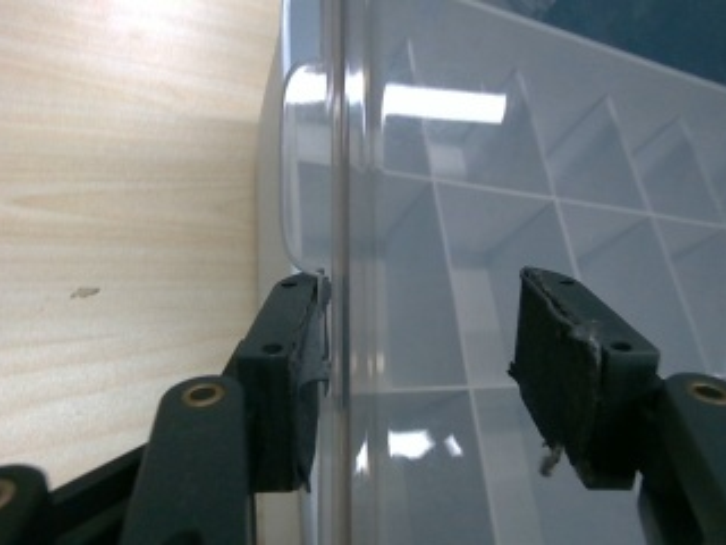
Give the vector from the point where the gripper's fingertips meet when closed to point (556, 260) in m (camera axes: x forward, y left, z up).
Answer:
(0.105, -0.072, 0.012)

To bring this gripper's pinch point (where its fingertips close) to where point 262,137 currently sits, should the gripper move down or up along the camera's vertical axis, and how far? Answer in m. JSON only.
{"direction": "up", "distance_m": 0.066}

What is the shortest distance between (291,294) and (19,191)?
14.8 centimetres

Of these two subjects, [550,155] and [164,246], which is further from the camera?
[550,155]

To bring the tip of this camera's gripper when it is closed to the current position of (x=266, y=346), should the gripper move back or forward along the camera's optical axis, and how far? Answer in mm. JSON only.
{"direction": "back", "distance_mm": 35}

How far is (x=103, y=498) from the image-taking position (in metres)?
0.066

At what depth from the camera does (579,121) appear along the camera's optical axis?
24.3 cm

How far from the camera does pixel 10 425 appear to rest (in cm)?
15.6

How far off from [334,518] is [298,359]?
0.033 m

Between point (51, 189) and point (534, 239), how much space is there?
0.646 feet

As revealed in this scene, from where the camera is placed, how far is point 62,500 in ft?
0.206

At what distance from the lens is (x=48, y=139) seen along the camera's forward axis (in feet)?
0.646

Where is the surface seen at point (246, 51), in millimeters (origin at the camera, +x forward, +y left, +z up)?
(256, 60, 115)

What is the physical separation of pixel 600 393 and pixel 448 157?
15.7 cm

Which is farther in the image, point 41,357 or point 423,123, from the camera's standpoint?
point 423,123

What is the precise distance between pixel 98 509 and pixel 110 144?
17.8cm

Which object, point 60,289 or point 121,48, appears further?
point 121,48

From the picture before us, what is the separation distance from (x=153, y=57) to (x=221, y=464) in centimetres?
22.9

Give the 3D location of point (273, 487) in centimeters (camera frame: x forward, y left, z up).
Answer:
(7.7, 1.4, -3.3)

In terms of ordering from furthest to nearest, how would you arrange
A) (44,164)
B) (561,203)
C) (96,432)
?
(561,203) → (44,164) → (96,432)

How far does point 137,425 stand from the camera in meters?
0.169

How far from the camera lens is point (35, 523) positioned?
56 mm

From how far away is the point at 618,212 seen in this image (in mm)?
239

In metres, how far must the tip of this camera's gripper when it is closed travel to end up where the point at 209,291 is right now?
0.114

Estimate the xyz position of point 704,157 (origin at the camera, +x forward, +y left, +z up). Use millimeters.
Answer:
(261, -188, 63)

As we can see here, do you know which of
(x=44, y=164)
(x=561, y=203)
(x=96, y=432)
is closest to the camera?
(x=96, y=432)

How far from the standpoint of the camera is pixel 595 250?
0.228 m
